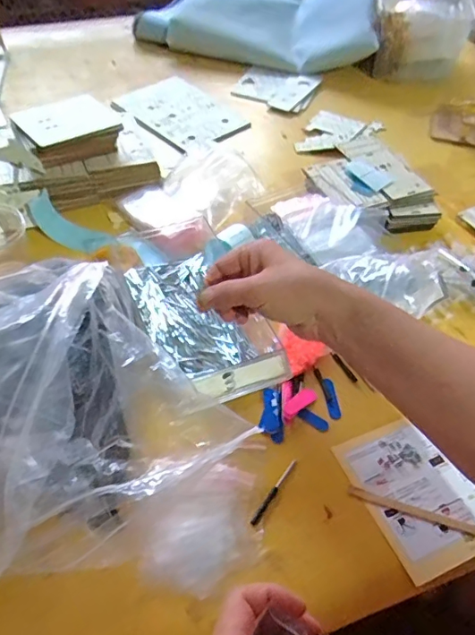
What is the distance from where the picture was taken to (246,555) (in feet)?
1.368

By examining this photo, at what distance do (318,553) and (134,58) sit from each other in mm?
999

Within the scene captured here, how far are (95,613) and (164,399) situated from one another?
179mm

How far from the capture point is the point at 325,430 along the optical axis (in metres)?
0.507

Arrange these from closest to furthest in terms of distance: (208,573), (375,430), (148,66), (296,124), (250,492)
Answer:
1. (208,573)
2. (250,492)
3. (375,430)
4. (296,124)
5. (148,66)

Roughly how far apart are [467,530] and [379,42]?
89.6 cm

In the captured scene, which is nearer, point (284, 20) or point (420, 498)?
point (420, 498)

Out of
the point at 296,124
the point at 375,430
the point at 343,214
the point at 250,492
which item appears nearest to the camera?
the point at 250,492

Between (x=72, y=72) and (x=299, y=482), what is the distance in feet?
2.982

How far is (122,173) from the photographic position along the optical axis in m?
0.729

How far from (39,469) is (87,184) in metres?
0.456

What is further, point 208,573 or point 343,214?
point 343,214

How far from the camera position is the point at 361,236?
0.634 meters

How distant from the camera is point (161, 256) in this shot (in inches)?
25.83

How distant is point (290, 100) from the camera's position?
963mm

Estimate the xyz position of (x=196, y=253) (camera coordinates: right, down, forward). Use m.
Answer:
(-0.053, -0.082, 0.651)

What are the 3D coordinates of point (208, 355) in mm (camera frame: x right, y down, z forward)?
(-31, 41, 545)

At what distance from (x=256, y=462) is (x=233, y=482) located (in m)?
0.032

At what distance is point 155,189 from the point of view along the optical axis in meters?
0.734

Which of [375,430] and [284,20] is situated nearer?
[375,430]

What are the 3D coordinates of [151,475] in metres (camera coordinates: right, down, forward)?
(-0.063, 0.115, 0.359)

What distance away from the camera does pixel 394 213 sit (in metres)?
0.705

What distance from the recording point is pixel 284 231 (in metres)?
0.636
